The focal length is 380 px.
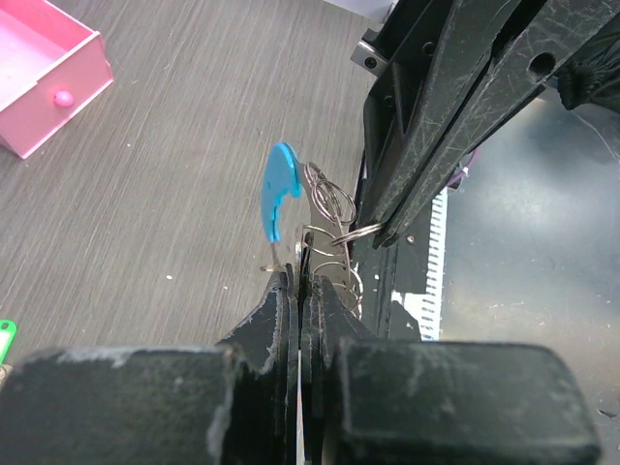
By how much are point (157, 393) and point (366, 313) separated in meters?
0.440

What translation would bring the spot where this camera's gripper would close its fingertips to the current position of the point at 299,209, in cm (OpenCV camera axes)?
(-1.0, -4.9, 32.5)

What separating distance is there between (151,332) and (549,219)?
1.895ft

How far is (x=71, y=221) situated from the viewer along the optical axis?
0.409 metres

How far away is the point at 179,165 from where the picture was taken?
0.463 metres

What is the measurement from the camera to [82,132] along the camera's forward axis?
0.446 m

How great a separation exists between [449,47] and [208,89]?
446 millimetres

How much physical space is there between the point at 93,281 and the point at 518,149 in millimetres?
635

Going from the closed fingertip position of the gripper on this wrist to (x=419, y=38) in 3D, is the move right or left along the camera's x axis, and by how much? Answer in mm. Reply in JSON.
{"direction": "right", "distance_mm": 48}

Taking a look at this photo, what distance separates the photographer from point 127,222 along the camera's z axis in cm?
42.3

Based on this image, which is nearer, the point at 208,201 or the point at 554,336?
the point at 208,201

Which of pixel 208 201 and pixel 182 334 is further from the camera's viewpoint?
pixel 208 201

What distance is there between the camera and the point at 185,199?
0.450 meters

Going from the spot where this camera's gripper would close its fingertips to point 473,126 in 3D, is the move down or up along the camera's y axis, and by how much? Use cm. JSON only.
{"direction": "up", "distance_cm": 5.6}

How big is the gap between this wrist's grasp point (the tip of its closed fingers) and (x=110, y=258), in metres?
0.333

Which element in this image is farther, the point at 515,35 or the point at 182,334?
the point at 182,334

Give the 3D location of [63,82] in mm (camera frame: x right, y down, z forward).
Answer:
(-268, -164, 407)

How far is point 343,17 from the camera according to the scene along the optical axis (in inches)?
24.65

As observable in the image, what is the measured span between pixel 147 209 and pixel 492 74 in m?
0.396

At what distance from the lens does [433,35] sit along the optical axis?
0.494 feet

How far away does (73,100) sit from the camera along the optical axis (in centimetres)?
42.1

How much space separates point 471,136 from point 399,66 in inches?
2.07

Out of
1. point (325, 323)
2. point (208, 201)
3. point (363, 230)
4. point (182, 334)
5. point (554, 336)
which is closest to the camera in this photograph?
point (325, 323)

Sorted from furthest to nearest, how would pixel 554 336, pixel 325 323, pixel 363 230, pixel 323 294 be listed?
pixel 554 336 > pixel 363 230 > pixel 323 294 > pixel 325 323

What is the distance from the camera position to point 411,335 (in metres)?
0.459

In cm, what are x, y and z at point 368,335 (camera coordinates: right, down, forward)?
(1.3, 2.2, 8.4)

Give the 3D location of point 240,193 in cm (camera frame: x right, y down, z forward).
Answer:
(-8.7, -5.1, 47.0)
